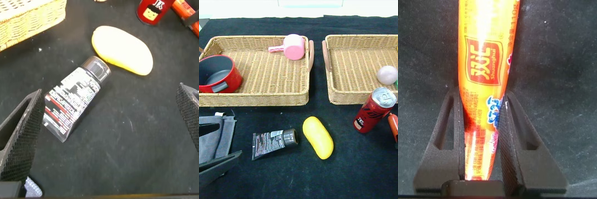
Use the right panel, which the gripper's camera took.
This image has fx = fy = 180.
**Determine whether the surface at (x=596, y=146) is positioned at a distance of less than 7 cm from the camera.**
no

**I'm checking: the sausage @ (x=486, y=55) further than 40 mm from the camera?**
yes

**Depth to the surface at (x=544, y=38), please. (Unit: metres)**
0.100 m

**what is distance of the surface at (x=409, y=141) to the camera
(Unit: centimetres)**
11.5 cm

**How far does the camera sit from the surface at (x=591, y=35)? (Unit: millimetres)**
104 mm

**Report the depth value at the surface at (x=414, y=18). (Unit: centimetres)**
8.0 cm

